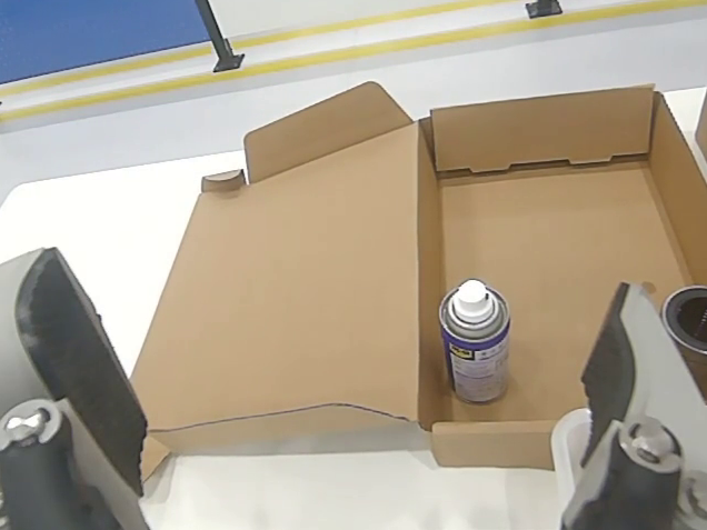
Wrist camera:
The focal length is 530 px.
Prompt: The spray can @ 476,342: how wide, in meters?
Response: About 0.043 m.

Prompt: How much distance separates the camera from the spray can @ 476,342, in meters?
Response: Somewhere near 0.324 m.

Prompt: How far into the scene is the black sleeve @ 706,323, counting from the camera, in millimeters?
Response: It's 332 mm away.

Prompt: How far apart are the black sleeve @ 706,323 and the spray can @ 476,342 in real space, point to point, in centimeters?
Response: Around 15.0 cm, point to point.

